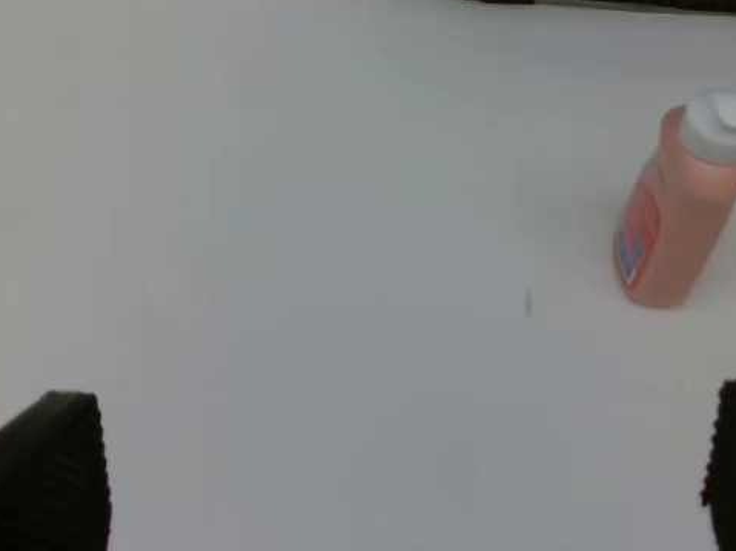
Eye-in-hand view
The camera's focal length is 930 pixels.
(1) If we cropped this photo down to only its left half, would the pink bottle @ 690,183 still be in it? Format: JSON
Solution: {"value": "no"}
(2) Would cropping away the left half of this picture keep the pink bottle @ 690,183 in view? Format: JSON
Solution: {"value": "yes"}
